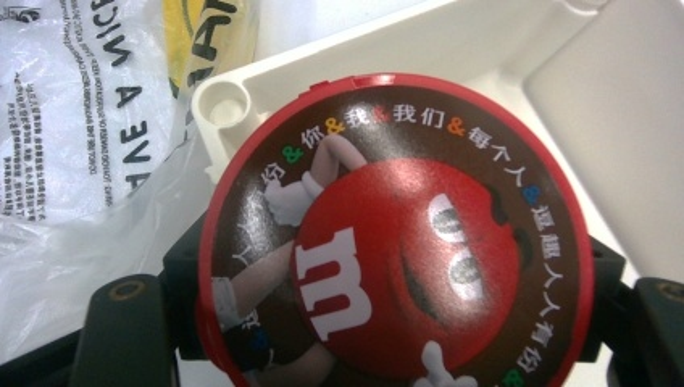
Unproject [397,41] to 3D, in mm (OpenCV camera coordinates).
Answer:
(22, -59, 136)

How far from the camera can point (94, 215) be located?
0.585 feet

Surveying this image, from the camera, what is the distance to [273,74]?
0.12m

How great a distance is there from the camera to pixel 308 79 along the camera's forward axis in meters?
0.13

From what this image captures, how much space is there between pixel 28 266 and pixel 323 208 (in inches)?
6.38

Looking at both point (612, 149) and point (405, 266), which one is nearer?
point (405, 266)

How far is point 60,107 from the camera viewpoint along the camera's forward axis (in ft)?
0.62

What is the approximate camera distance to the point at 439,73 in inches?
7.04

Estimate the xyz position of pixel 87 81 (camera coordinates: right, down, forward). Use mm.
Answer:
(-142, -63, 195)

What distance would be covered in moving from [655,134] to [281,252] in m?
0.19

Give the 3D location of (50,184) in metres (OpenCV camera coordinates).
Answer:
(-0.151, -0.004, 0.181)

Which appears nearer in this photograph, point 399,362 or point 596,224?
point 399,362

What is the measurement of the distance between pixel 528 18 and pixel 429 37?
60 mm

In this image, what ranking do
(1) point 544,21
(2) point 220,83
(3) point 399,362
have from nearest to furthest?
1. (3) point 399,362
2. (2) point 220,83
3. (1) point 544,21

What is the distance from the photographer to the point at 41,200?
0.586ft

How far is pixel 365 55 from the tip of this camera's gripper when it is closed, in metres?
0.06

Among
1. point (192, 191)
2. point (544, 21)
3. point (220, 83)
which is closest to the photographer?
point (220, 83)

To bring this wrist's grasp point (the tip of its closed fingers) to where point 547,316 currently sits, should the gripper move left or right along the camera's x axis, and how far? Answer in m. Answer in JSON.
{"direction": "right", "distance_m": 0.022}

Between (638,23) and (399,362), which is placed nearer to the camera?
(399,362)

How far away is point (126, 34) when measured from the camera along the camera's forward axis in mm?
194

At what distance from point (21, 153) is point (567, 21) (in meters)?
0.28

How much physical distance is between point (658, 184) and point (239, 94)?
0.20 m

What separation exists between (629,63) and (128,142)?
25.2cm

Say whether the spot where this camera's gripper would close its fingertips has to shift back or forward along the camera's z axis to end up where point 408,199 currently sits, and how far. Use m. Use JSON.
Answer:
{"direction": "back", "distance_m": 0.059}

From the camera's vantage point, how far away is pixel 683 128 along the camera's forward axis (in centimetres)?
15.3

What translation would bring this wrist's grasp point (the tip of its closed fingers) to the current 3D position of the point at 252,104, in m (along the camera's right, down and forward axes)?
(-0.039, -0.036, 0.005)

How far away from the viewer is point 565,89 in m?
0.19
